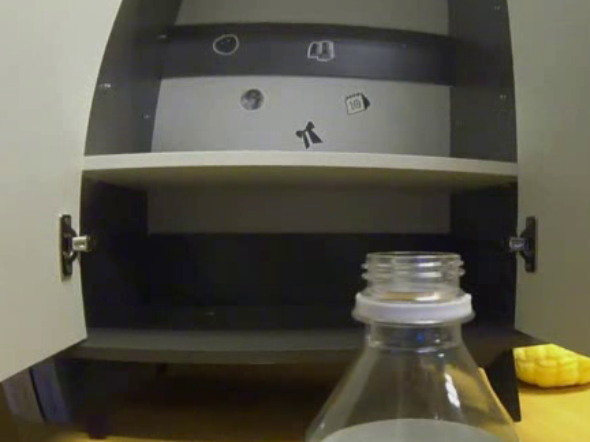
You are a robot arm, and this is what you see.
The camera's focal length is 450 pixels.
Q1. Estimate the camera's range to the spot at pixel (589, 295). (in mm) No need to be exact. Return JSON.
A1. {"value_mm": 297}

Q2. Is the spot at pixel (123, 40) at less than 210 mm from the camera? Return JSON.
A2. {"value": false}

Q3. Report the point-to-point distance between the spot at pixel (123, 40) and the spot at pixel (480, 295). (in mm) No need to be exact. Return JSON.
A3. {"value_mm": 610}

Q4. How far into the scene is the spot at pixel (94, 171), counting from the camera (mm)? No need to be exact. Return JSON.
A4. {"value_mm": 421}

Q5. Tell me the distance from the viewpoint to the spot at pixel (279, 4). (in mm) No need to be exact. Return JSON.
A5. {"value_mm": 715}

